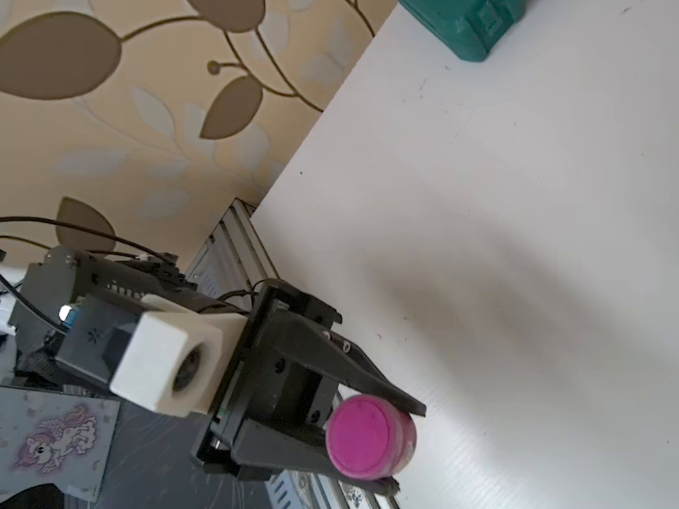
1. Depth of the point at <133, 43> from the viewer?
22.5 in
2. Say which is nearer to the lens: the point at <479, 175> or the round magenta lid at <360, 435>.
the round magenta lid at <360, 435>
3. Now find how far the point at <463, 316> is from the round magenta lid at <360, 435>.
8.4 in
